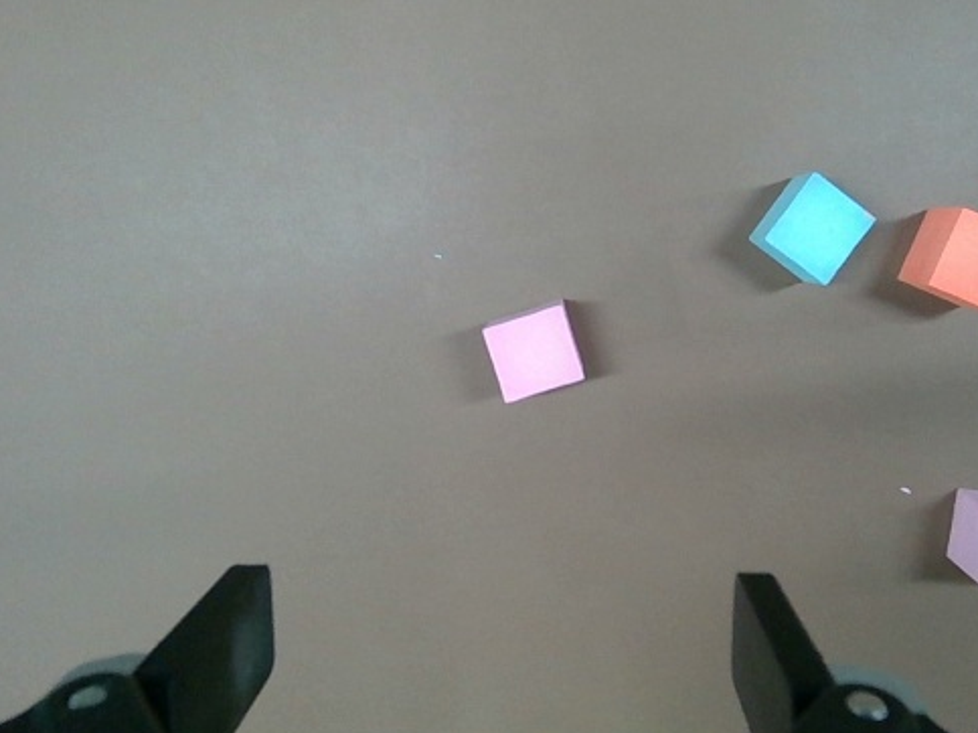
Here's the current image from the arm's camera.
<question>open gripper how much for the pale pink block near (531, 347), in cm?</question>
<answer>6.2</answer>
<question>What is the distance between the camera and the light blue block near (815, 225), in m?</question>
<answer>0.578</answer>
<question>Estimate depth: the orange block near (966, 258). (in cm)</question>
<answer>57.4</answer>
